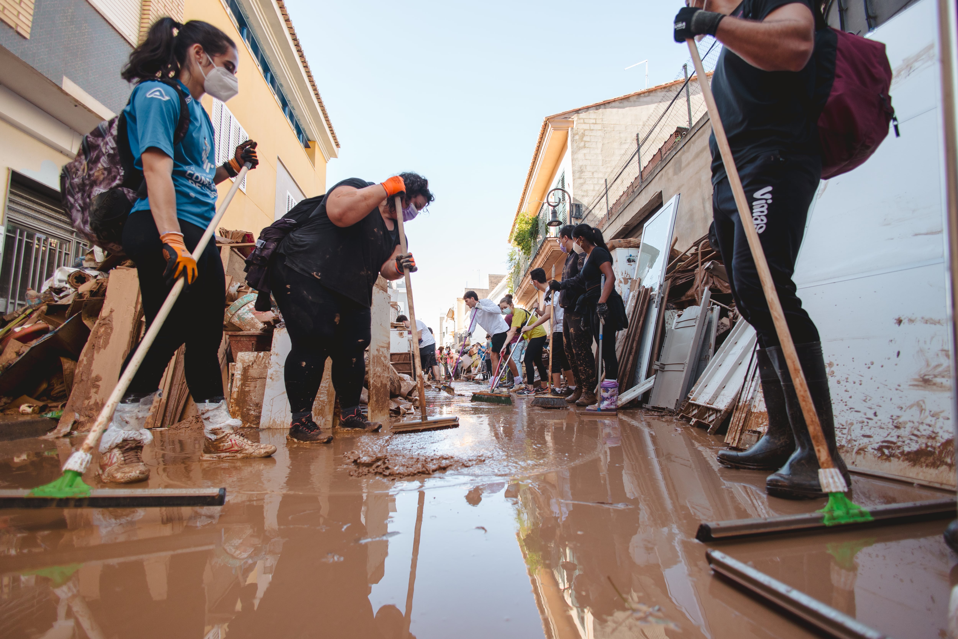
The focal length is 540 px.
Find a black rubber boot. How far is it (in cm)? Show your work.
Location: (804, 453)
Edges: (804, 497), (806, 344)
Size in pixels = sqrt((806 - 804)^2 + (497 - 344)^2) = 153 px
Physical size: about 37.1 cm
Depth = focal length * physical size / size in pixels = 540 * 37.1 / 153 = 130.9 cm
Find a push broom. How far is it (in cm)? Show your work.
Location: (828, 468)
Edges: (690, 38), (847, 521)
Size in pixels = sqrt((847 - 690)^2 + (521 - 38)^2) = 508 px
Physical size: about 106.1 cm
Depth = focal length * physical size / size in pixels = 540 * 106.1 / 508 = 112.8 cm
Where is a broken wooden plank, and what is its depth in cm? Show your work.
Location: (103, 353)
Edges: (61, 435), (134, 268)
Size in pixels = sqrt((134 - 61)^2 + (435 - 268)^2) = 182 px
Physical size: about 89.2 cm
Depth = focal length * physical size / size in pixels = 540 * 89.2 / 182 = 264.7 cm
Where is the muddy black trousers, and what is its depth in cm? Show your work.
Location: (777, 238)
Edges: (765, 347), (769, 153)
Size in pixels = sqrt((769 - 765)^2 + (347 - 153)^2) = 194 px
Physical size: about 51.0 cm
Depth = focal length * physical size / size in pixels = 540 * 51.0 / 194 = 142.0 cm
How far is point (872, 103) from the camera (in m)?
1.379
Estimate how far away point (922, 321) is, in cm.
146.2
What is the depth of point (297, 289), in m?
2.245
